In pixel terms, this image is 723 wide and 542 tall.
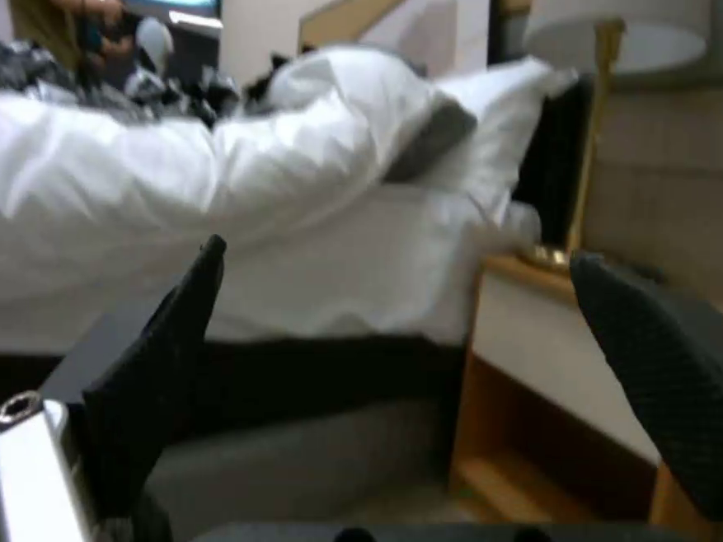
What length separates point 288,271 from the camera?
2.156 feet

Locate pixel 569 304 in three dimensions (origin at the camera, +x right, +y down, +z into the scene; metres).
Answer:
(0.388, 0.047, 0.742)

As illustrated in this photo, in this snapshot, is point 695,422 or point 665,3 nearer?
point 695,422

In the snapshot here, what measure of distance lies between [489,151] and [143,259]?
2.517 feet

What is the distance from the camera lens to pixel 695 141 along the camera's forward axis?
2.467 ft

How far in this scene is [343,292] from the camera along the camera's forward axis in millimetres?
734

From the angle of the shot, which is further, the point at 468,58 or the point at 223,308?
the point at 468,58

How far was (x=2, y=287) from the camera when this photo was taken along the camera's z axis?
442mm

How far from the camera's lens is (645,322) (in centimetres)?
8.9

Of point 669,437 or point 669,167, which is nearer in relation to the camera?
point 669,437

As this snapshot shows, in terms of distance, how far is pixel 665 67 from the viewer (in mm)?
783

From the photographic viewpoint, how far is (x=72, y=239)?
0.46 m

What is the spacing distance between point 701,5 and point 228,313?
2.816 feet

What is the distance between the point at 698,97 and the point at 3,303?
112.0 centimetres

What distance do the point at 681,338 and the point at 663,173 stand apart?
3.004 feet

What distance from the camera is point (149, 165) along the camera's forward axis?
1.634 ft

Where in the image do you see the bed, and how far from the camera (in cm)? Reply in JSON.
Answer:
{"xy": [218, 184], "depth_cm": 55.2}

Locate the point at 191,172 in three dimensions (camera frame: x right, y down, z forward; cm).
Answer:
(-22.6, -9.8, 53.4)
